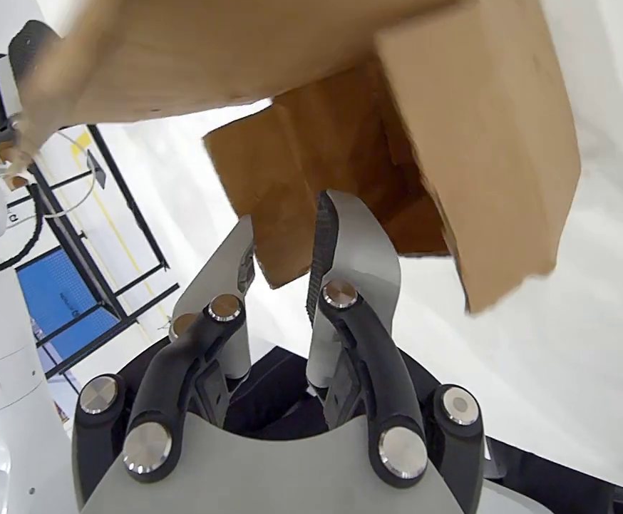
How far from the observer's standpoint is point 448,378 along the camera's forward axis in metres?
0.286

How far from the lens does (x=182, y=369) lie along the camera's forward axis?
73 millimetres

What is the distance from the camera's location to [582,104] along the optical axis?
13.0 cm

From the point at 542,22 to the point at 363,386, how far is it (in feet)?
0.477

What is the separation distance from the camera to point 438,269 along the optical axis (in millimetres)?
230

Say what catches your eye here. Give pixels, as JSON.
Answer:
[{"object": "small brown cardboard carton", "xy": [482, 132]}]

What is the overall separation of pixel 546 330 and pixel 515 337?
2.1 centimetres

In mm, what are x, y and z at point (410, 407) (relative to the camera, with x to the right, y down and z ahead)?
(18, 28, 69)

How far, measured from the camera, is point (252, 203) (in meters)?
0.141

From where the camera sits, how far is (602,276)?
0.165 m

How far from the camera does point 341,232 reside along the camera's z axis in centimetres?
10.4

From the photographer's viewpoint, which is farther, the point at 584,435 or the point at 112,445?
the point at 584,435

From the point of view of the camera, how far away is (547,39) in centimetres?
11.9

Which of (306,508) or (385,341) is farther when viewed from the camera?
(385,341)

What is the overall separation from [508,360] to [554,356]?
31 mm

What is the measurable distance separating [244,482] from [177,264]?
1.861ft

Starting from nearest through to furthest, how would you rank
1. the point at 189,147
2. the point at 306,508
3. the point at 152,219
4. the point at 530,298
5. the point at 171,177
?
the point at 306,508 → the point at 530,298 → the point at 189,147 → the point at 171,177 → the point at 152,219

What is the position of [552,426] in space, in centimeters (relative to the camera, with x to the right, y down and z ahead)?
(16.1, 11.4, 24.1)
